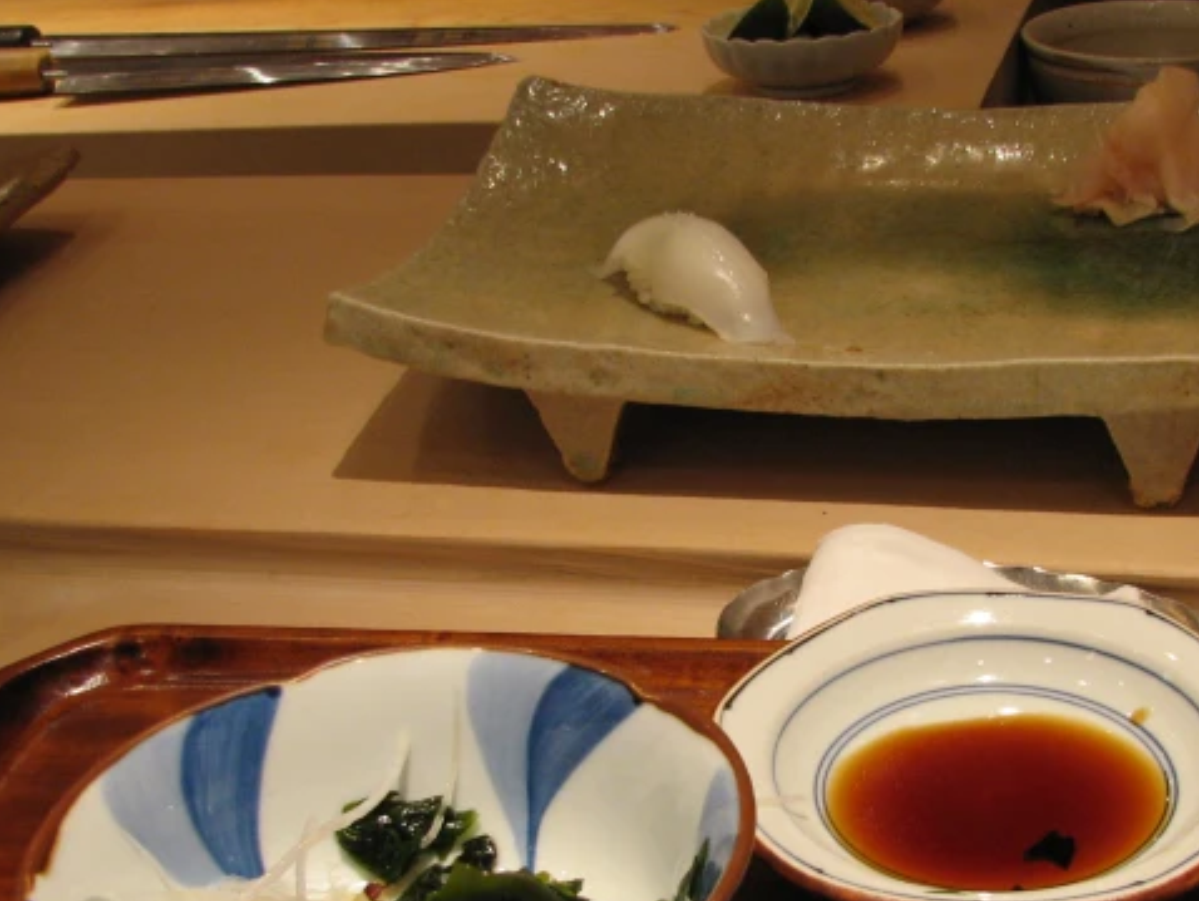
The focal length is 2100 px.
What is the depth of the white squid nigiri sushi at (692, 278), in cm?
64.2
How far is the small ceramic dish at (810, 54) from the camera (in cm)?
89.5
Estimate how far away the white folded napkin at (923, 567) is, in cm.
51.6
